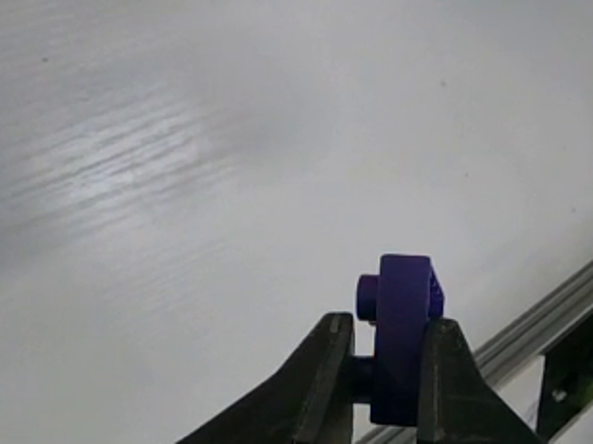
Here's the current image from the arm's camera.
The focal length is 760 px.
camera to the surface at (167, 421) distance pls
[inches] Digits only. 13.1
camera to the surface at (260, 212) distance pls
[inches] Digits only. 12.8
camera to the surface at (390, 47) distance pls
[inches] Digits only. 13.4
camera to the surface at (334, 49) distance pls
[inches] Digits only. 12.6
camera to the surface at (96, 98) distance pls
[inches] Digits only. 10.3
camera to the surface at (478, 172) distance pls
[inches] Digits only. 16.6
